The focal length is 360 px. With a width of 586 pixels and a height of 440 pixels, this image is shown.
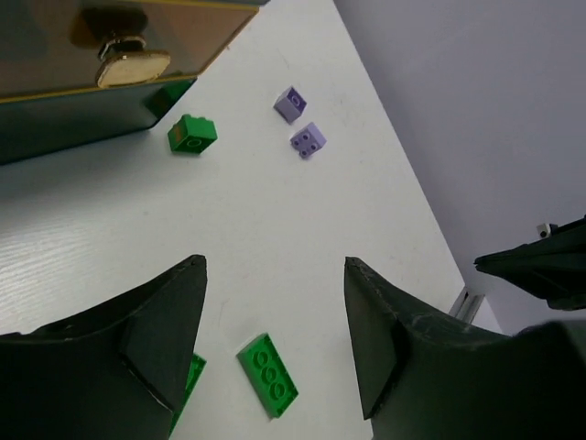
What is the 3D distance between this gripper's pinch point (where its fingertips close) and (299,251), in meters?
0.260

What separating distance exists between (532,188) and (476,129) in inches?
5.86

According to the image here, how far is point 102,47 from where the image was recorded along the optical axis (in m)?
0.171

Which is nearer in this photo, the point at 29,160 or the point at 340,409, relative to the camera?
the point at 29,160

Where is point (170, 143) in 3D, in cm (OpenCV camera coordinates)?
(-10.6, -7.4, 33.0)

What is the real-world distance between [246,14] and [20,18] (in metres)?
0.122

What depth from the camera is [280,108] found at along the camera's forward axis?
0.462 metres

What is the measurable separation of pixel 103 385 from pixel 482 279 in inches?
32.24

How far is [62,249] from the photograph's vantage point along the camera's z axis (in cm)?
24.2

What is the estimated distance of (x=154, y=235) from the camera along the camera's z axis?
292 mm

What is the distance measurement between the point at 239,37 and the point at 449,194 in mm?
524

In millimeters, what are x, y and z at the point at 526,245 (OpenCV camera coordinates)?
(196, 18, 289)

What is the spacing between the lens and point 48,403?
58mm

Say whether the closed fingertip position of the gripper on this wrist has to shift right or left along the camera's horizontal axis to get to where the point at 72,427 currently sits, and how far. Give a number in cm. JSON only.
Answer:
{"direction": "left", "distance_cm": 3.3}

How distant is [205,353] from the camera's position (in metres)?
0.289

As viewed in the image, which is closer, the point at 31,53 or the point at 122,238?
the point at 31,53

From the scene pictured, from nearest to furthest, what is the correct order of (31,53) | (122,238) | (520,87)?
(31,53) → (122,238) → (520,87)

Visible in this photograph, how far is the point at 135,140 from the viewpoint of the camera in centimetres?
30.8

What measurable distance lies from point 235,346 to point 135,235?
0.411ft

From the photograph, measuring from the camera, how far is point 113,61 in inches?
6.50

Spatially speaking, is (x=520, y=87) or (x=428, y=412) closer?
(x=428, y=412)

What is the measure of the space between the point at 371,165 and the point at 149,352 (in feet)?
1.827

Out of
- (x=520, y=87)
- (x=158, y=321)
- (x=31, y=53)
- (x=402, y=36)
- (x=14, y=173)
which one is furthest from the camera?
(x=402, y=36)

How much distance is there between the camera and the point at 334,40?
673 millimetres

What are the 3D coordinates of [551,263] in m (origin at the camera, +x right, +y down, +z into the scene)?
(0.205, 0.031, 0.275)

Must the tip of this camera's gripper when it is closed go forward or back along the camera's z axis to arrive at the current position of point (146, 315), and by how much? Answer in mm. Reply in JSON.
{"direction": "back", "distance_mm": 60}

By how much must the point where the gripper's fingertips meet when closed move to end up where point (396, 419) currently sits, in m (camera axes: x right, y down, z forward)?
(0.030, 0.027, -0.070)
